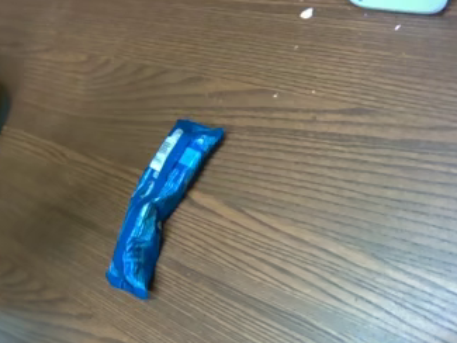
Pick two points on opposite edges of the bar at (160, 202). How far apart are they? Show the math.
True span ~ 18.6 cm
Edge pixels: (119, 288), (198, 123)
Span in pixels = sqrt((198 - 119)**2 + (288 - 123)**2) = 183 px
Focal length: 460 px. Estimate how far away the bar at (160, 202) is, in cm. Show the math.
Depth = focal length * true span / span in pixels = 460 * 18.6 / 183 = 46.8 cm
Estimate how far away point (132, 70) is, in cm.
54.8
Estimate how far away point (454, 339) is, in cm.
33.4
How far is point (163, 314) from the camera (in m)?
0.454
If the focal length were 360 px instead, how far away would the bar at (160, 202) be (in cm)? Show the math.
Depth = focal length * true span / span in pixels = 360 * 18.6 / 183 = 36.6 cm
